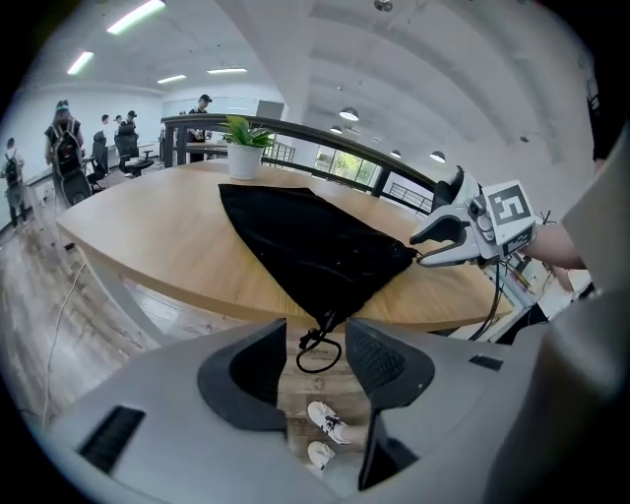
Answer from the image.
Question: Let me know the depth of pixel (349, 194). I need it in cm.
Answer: 61

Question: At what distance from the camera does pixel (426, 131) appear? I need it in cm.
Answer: 358

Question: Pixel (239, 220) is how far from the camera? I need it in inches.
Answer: 7

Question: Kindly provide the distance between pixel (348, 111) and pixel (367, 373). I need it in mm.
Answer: 4659

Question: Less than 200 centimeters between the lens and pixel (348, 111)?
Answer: nope

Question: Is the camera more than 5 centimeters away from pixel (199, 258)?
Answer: yep

